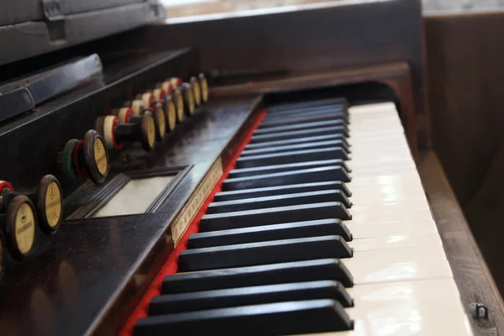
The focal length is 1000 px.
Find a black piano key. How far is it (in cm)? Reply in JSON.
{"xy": [249, 297], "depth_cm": 47.6}
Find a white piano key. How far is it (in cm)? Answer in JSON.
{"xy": [399, 265], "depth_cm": 50.4}
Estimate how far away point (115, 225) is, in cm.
54.3
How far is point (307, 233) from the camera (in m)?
0.540
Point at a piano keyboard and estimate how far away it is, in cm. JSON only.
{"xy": [315, 238], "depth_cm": 52.2}
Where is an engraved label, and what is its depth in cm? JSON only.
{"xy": [196, 202], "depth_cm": 59.0}
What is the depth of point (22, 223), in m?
0.481
